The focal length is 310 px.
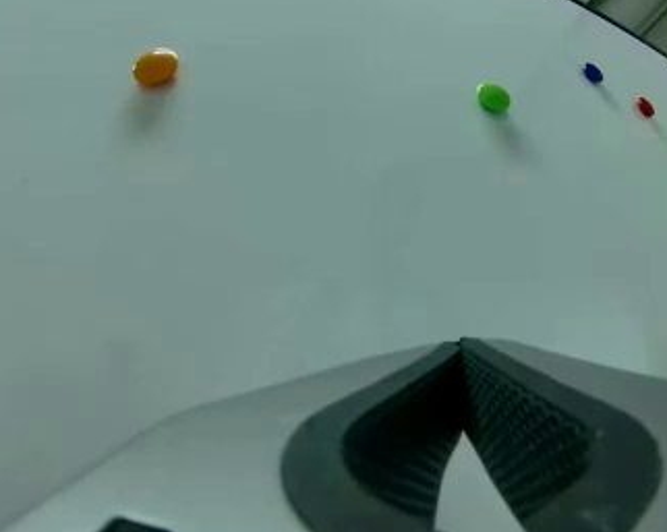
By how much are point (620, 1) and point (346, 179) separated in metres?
1.90

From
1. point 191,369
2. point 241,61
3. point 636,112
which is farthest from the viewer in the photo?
point 636,112

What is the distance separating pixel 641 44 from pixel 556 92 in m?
0.45

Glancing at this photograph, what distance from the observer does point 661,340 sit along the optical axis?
157 mm

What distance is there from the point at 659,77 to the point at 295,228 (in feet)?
2.09

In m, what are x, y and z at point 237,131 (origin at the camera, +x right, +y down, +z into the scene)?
(-0.059, -0.074, 0.179)

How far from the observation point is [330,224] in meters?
0.17

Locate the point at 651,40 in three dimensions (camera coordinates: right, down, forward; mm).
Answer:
(1533, -1110, 734)

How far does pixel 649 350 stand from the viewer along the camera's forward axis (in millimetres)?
155

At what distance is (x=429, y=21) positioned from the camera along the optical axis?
0.22 metres

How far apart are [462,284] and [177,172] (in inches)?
6.53

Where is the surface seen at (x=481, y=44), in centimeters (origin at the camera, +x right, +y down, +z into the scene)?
(12.6, -20.7, 22.0)

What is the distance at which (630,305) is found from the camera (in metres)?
0.16

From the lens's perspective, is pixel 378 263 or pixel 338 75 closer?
pixel 378 263

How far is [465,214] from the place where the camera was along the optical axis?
17.5 cm

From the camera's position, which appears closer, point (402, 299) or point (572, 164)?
point (402, 299)

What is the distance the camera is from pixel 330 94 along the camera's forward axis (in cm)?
19.0

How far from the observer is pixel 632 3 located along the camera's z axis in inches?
26.93

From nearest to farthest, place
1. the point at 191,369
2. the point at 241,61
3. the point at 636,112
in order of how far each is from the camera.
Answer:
the point at 191,369 → the point at 241,61 → the point at 636,112

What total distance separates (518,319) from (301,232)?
129mm

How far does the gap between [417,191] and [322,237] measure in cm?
6.2

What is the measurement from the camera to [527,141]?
0.636 ft

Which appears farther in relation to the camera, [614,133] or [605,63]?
[605,63]
